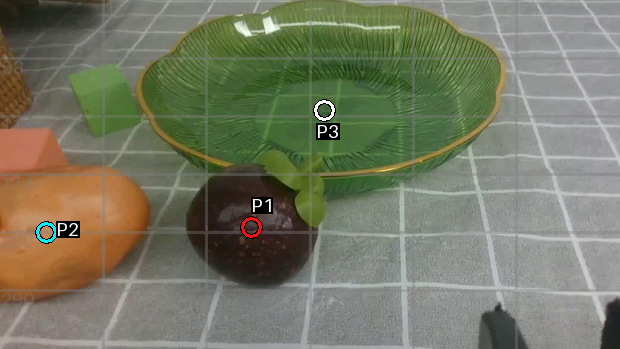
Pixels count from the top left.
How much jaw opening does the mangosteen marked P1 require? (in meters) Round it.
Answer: 0.07 m
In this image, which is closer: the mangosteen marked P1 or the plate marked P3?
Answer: Looks like the mangosteen.
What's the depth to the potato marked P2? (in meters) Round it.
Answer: Looks like 0.25 m.
